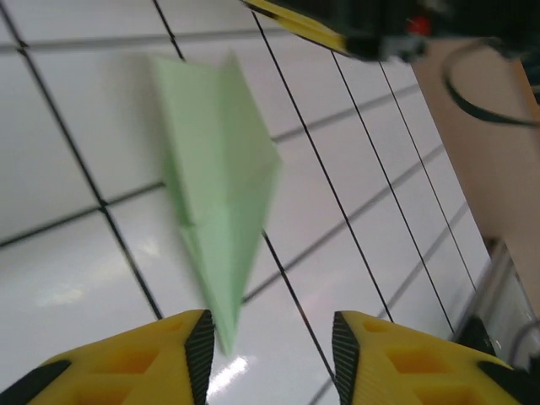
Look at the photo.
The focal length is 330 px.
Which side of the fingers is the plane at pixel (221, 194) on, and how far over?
0.037 metres left
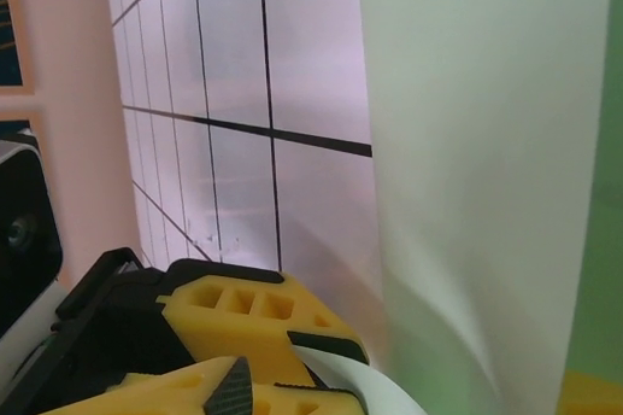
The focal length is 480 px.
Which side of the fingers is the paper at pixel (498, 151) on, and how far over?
0.030 metres right
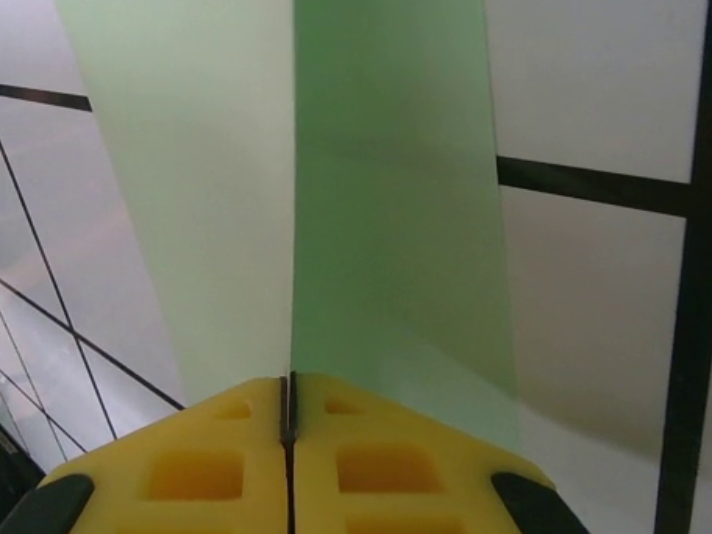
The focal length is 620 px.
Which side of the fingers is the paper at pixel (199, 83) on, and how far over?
0.016 metres left
